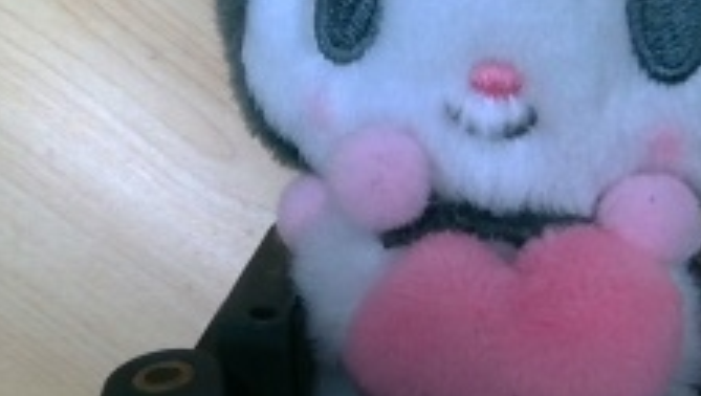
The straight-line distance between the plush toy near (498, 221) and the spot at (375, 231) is 1.4 cm.
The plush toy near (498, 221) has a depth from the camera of 7.6 cm.
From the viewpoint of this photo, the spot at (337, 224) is 8.2 cm away.
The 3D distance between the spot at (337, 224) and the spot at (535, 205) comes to 2.3 cm.
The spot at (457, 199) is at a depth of 7.6 cm.
